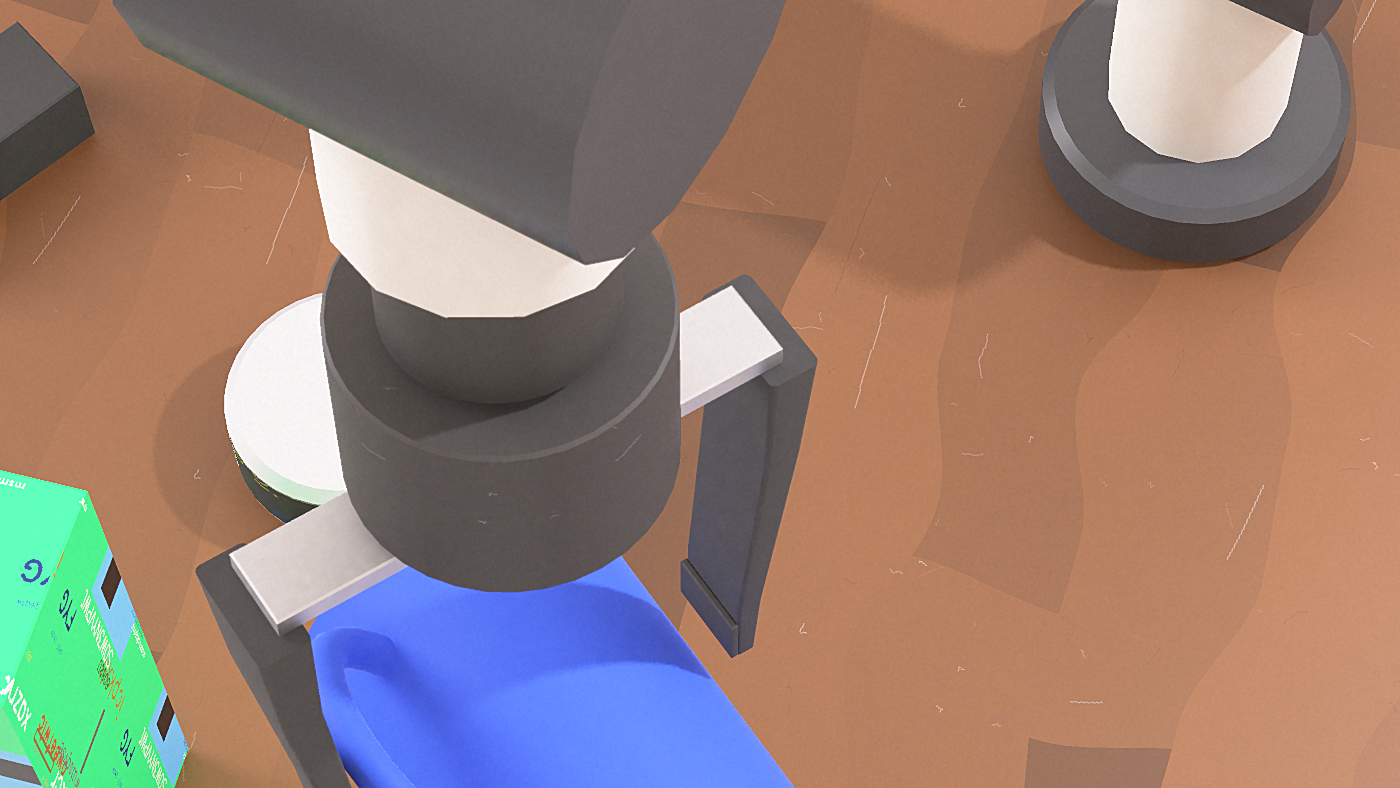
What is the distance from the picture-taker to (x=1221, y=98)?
1221mm

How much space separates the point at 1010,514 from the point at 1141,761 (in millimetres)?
101

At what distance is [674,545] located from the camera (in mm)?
1230

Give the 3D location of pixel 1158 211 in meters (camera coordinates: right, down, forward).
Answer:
(0.162, -0.064, 1.251)

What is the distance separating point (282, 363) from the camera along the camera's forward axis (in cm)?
122.7

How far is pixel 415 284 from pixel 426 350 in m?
0.034

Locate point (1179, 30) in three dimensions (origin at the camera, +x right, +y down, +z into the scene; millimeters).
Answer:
(161, -122, 1190)

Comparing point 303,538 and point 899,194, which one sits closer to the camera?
point 303,538

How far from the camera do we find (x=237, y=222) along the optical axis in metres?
1.295

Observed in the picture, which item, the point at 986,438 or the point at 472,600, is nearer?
the point at 472,600

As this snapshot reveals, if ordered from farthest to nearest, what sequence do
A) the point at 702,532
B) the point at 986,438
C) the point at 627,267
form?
1. the point at 986,438
2. the point at 702,532
3. the point at 627,267

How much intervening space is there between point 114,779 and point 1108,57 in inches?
17.37

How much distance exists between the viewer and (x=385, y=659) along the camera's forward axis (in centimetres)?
85.4

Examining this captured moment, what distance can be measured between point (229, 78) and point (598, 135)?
75 mm

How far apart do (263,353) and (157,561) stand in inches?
3.20

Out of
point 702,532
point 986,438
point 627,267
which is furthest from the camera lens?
point 986,438

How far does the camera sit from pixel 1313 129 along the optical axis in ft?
4.142

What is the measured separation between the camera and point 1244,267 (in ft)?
4.189

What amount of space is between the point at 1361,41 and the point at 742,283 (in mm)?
600

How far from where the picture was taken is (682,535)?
123.2 centimetres

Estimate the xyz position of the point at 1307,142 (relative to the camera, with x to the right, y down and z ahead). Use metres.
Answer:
(0.216, -0.089, 1.260)

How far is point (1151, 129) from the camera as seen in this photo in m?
1.250

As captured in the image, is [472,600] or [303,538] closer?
[303,538]
